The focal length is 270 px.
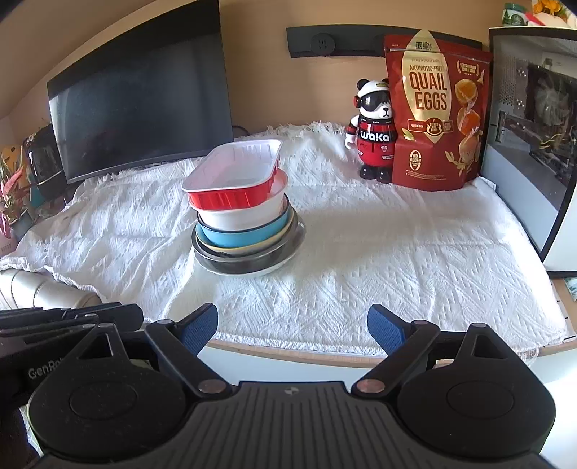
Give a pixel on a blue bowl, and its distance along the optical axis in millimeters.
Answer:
(238, 236), 353 millimeters

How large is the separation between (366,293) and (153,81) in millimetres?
695

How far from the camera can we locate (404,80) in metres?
0.427

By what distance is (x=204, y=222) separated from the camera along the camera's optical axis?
1.201 feet

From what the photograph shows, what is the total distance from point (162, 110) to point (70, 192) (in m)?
0.569

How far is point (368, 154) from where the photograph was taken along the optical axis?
0.566 metres

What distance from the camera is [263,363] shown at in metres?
0.296

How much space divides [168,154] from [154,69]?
0.798 feet

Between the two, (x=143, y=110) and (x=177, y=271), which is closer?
(x=177, y=271)

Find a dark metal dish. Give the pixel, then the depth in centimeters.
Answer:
(249, 263), 36.3 centimeters

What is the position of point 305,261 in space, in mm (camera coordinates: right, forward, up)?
(22, 426, -29)

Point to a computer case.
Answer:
(534, 126)

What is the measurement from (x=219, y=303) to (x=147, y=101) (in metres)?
0.578

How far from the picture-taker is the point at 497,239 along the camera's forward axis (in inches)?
15.92

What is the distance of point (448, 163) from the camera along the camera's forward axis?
51.0 centimetres

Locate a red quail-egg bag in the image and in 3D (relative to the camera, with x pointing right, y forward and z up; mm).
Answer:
(436,108), at (296, 442, 275)

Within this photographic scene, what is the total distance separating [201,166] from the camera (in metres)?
0.355

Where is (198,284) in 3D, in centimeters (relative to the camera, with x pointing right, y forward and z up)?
(-14.4, 38.8, -6.4)

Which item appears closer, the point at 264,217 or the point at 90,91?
the point at 264,217

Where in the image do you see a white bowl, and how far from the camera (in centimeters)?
(242, 217), 33.5 centimeters

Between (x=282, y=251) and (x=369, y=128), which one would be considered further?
(x=369, y=128)

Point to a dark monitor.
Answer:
[141,112]

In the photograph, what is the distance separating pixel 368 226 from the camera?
0.481 m
